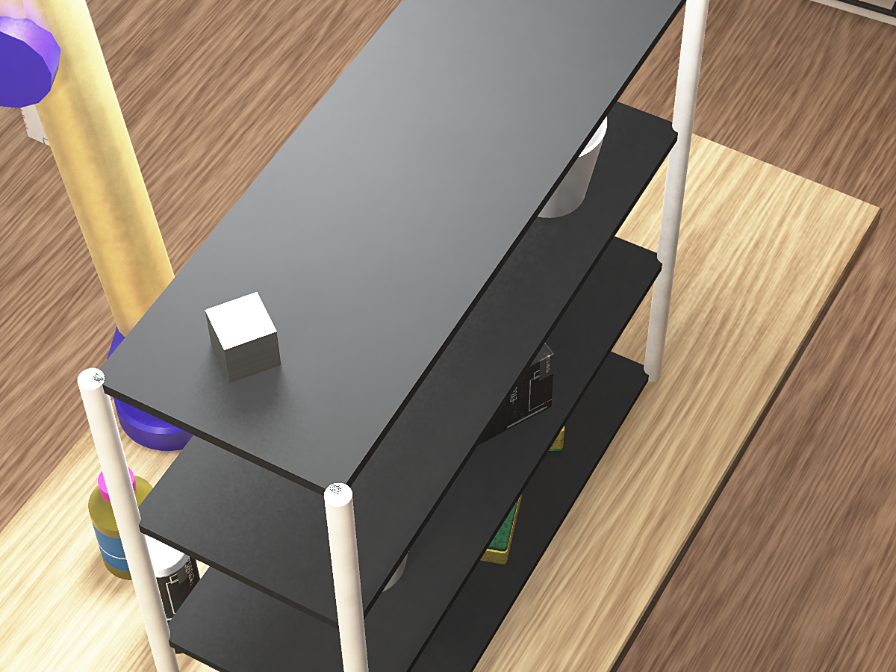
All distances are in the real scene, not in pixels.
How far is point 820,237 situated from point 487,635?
21.80 inches

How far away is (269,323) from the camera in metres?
1.16

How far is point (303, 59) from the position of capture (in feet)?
11.06

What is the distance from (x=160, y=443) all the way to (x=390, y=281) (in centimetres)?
56.7

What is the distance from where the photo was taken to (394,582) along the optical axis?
1.46 meters

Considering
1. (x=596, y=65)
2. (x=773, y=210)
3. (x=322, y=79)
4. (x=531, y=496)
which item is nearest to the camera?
(x=596, y=65)

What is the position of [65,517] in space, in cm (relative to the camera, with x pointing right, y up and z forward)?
(-33.8, -16.0, 170.0)

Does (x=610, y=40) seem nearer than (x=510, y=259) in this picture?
Yes

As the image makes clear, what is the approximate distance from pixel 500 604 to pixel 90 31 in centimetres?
59.0

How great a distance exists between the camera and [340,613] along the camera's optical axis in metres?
1.22

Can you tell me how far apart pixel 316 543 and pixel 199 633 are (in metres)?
0.19

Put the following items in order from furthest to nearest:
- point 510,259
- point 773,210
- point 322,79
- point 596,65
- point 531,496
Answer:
point 322,79 → point 773,210 → point 531,496 → point 510,259 → point 596,65

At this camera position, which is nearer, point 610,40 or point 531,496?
point 610,40

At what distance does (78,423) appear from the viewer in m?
2.90

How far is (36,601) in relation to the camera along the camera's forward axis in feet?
5.41

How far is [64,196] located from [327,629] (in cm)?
188.3

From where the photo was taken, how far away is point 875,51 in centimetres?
336.7

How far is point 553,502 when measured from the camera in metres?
1.69

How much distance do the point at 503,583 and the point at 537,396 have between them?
7.78 inches

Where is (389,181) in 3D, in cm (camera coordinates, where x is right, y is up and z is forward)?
(-3.9, 10.2, 127.6)

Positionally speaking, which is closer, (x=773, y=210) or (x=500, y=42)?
(x=500, y=42)

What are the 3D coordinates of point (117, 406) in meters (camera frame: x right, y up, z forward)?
(-0.298, -0.064, 1.733)

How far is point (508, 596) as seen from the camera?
1.64 meters
